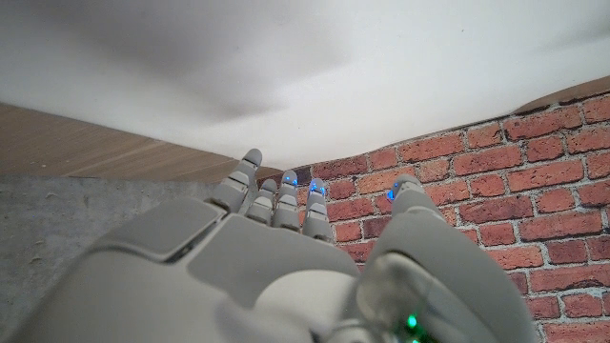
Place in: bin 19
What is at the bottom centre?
It is a grey robotic hand.
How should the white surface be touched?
Gently, with light fingertip pressure.
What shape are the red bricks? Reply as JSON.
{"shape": "rectangular"}
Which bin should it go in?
It should go in bin 19.
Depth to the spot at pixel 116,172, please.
approx. 0.380m
